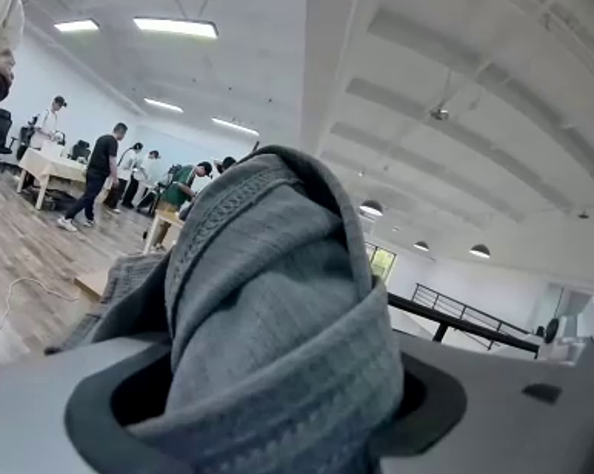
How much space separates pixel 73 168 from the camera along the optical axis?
2444mm

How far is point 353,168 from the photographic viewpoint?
6.11 meters

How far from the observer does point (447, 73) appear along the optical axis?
2.29m

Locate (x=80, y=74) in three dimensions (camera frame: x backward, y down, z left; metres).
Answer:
(-2.888, -3.320, 4.402)

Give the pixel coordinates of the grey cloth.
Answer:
(279, 319)

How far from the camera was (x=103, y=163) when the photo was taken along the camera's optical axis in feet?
8.13

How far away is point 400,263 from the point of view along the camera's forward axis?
782.3 centimetres

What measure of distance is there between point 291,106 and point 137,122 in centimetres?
406.3

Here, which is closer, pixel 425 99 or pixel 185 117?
pixel 425 99

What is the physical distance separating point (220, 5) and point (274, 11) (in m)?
0.79

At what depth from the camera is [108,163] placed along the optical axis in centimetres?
251.3

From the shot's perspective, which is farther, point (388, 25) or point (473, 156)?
point (473, 156)

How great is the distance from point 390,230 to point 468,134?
424.2 cm

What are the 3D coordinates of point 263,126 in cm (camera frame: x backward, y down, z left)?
(-547.4, -280.9, 80.5)

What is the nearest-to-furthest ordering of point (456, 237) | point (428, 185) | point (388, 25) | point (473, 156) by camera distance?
point (388, 25)
point (473, 156)
point (428, 185)
point (456, 237)

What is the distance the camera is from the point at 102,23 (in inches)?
94.60

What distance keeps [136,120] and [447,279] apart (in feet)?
33.41

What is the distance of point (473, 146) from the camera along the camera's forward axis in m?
3.43
